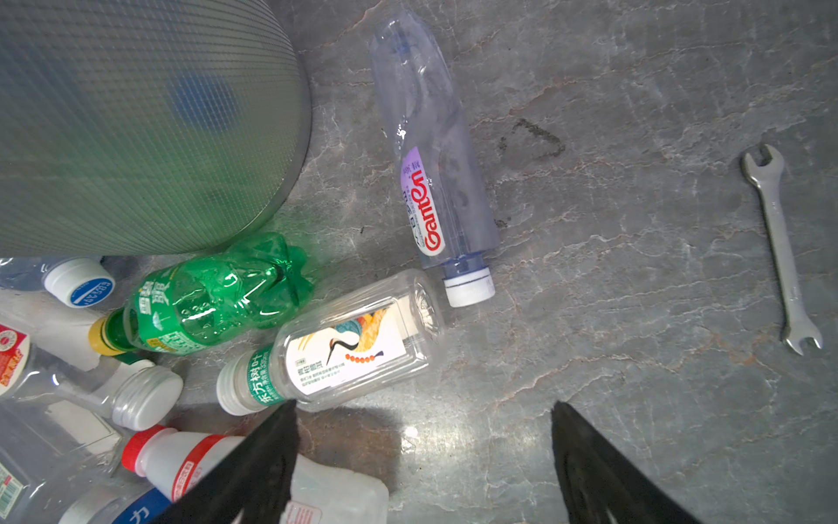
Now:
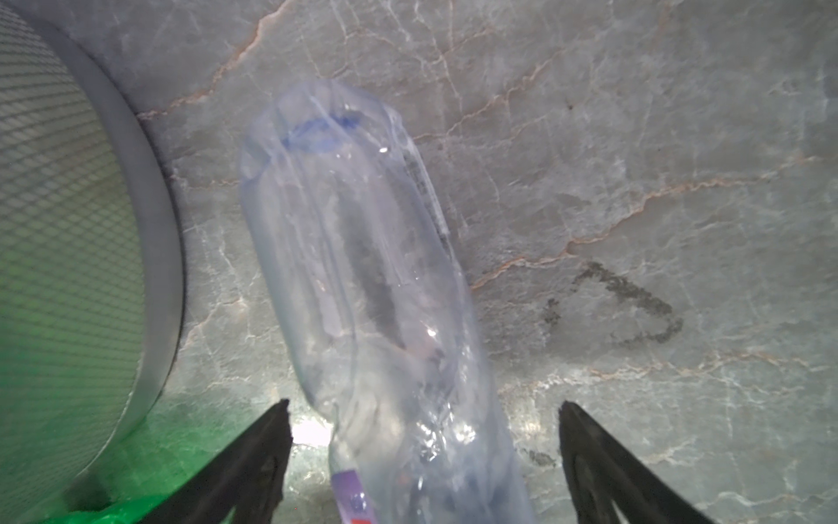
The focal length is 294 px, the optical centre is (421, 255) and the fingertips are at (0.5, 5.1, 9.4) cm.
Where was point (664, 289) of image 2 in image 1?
[555, 130]
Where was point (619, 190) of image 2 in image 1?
[532, 85]
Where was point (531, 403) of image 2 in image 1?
[493, 192]
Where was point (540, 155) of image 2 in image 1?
[496, 69]
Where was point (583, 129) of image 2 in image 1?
[515, 58]
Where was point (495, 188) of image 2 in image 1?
[475, 85]
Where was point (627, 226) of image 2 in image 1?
[537, 101]
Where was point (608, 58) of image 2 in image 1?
[525, 29]
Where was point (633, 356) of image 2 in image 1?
[543, 164]
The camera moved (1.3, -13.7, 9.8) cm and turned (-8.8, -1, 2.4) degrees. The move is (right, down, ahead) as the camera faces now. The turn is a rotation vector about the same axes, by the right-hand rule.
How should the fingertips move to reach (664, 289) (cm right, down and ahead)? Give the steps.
Match in image 1: (555, 130)
Lens distortion: small, but non-square pixels can throw off triangulation
Depth ≈ 10.7 cm
Right of the camera = (x − centre x) × depth / focal length = (664 − 421) × 10.7 / 294 = 8.8 cm
Down from the camera = (y − centre y) × depth / focal length = (289 − 255) × 10.7 / 294 = 1.2 cm
From the fingertips = (right, down, depth) − fingertips = (8.8, 1.2, 10.7) − (0.5, 5.1, 9.4) = (8.3, -3.9, 1.3) cm
Between the fingers? no
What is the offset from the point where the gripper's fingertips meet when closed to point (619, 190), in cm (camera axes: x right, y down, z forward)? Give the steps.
Match in image 1: (532, 85)
Lens distortion: small, but non-square pixels can throw off triangulation
Depth ≈ 10.5 cm
Right of the camera ≈ 7.1 cm
Down from the camera ≈ -2.1 cm
From the fingertips = (right, down, depth) − fingertips = (7.1, -2.1, 10.5) − (0.5, 5.1, 9.4) = (6.6, -7.2, 1.1) cm
Between the fingers? no
